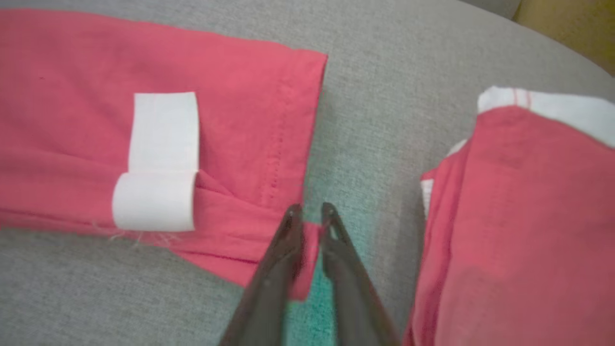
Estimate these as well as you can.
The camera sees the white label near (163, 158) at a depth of 10.3cm.
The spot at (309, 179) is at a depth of 12.1cm.
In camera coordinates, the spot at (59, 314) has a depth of 9.5cm.
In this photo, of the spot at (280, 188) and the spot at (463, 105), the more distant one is the spot at (463, 105).
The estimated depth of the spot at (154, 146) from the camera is 10.4cm.
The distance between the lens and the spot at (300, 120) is 10.8cm.
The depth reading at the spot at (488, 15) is 20.1cm.
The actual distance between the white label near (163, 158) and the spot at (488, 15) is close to 28.3cm.
